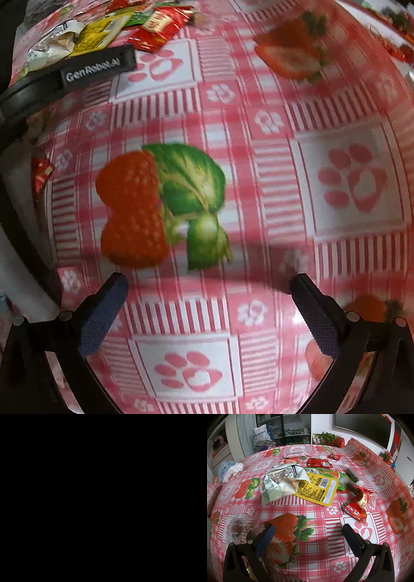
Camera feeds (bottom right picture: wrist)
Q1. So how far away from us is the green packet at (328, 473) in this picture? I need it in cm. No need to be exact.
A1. 18 cm.

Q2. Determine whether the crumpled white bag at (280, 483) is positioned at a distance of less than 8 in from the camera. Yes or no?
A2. Yes.

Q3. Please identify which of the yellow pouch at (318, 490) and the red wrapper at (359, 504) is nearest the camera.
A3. The red wrapper.

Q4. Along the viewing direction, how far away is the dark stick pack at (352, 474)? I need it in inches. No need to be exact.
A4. 7 in.

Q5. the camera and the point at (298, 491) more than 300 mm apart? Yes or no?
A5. No.

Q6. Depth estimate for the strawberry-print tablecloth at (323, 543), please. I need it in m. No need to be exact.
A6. 0.10 m.

